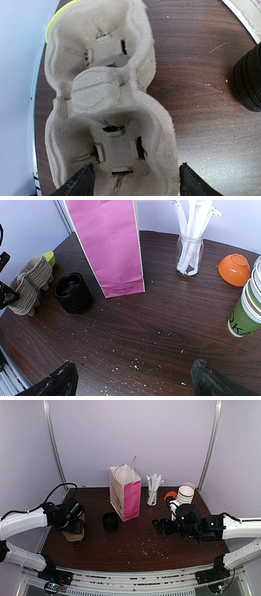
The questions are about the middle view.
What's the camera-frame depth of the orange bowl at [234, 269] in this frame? I'd estimate 31.6 centimetres.
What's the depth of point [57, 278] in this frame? I'd estimate 48.5 centimetres.
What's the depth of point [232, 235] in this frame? I'd estimate 41.1 centimetres.
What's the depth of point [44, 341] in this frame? I'd estimate 32.9 centimetres.
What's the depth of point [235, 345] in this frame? I'd estimate 24.0 centimetres.
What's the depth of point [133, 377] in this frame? I'd estimate 24.9 centimetres.
